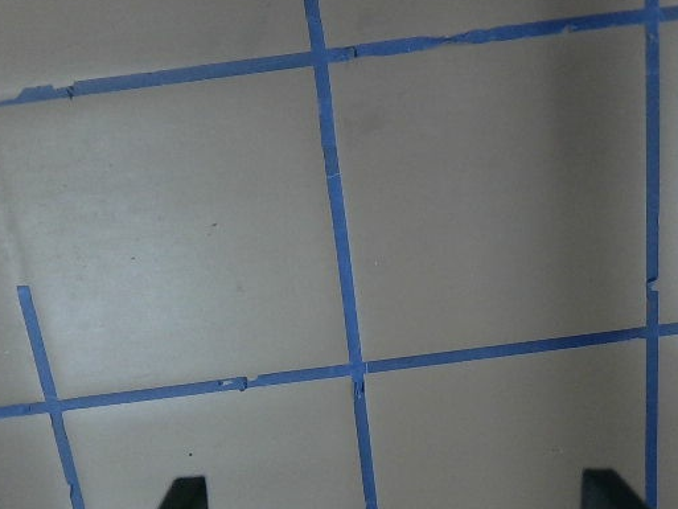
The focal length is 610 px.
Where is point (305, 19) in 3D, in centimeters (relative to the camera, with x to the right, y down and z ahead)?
(-2.3, -16.5, 43.0)

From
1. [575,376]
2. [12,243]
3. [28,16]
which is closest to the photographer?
[28,16]

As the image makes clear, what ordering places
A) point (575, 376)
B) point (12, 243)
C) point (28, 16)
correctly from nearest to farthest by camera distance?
point (28, 16) → point (12, 243) → point (575, 376)

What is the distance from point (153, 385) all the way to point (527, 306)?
0.304m

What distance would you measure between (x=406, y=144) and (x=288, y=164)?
88 millimetres

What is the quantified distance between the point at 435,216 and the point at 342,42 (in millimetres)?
142

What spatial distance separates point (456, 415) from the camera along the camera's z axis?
1.640 feet

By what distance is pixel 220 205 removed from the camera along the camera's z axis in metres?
0.459

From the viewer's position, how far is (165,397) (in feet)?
1.616

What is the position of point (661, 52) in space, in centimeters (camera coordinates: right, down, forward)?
(23.3, -14.6, 43.8)

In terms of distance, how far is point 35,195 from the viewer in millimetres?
455

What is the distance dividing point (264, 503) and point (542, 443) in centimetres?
23.9

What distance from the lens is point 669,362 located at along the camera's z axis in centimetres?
49.2

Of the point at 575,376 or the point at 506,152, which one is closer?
the point at 506,152

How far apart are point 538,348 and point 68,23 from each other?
0.425 meters

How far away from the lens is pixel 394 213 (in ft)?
1.515

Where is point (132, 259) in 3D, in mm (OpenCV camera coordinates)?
(-156, 4, 467)

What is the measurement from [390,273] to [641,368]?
0.729ft

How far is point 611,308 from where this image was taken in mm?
481

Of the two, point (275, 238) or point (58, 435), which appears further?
point (58, 435)

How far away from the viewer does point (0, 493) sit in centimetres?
51.0

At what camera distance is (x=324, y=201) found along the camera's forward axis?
1.506ft

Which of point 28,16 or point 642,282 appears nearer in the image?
point 28,16
